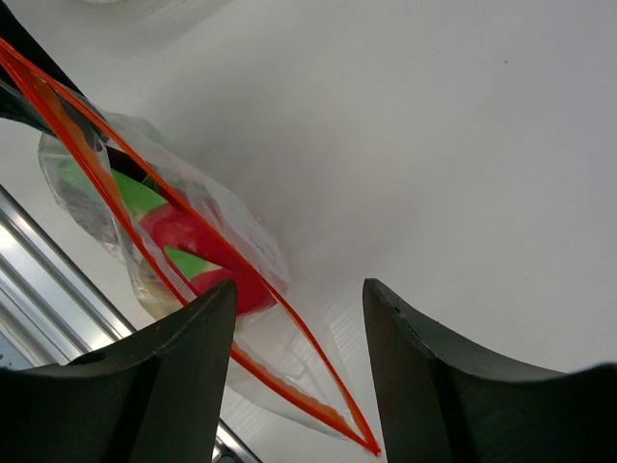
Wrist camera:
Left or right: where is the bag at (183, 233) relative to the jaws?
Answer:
left
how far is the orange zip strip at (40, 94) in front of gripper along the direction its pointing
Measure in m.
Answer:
0.028
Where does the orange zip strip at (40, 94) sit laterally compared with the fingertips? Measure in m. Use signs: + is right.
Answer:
-0.080
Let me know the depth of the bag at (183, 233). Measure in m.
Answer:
0.243
